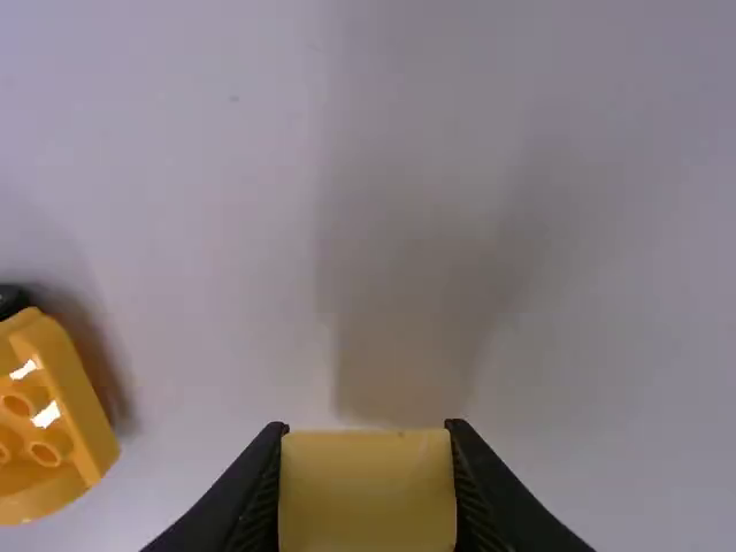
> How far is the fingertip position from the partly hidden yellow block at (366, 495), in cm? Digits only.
1.6
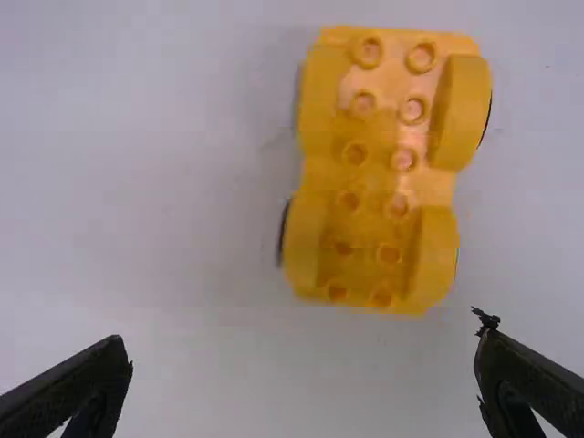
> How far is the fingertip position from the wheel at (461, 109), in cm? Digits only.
8.4
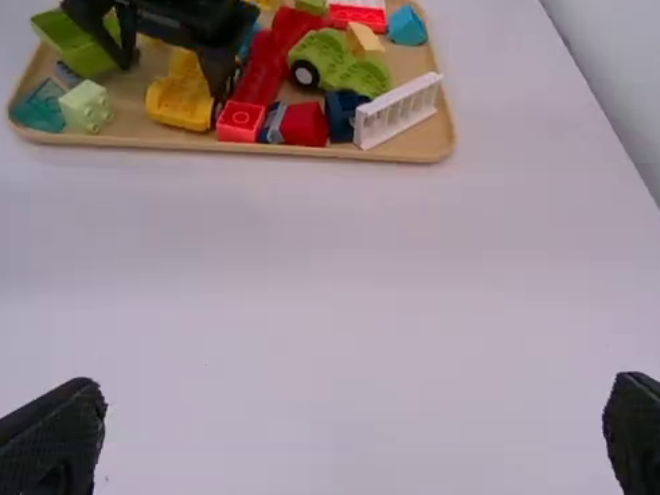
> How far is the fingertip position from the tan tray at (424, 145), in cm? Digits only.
40.0
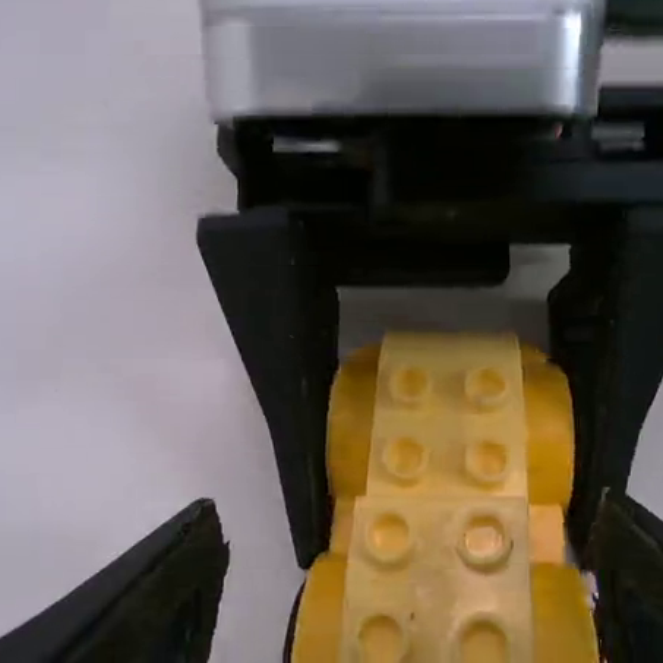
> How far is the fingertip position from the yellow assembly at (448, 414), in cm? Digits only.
3.1
